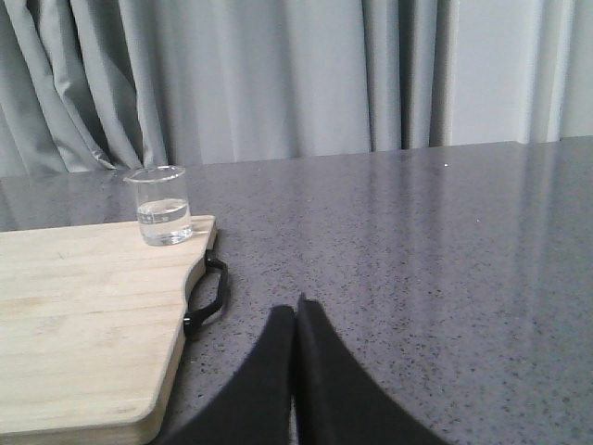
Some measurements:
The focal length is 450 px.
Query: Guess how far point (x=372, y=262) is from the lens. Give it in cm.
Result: 37.9 centimeters
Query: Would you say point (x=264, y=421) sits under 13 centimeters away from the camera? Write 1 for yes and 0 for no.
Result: 1
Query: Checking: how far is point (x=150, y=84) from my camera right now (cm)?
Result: 72.1 centimeters
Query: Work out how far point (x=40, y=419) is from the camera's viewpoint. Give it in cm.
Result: 21.1 centimeters
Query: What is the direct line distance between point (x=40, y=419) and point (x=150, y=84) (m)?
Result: 0.601 meters
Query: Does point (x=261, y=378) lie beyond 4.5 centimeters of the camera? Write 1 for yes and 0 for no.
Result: 1
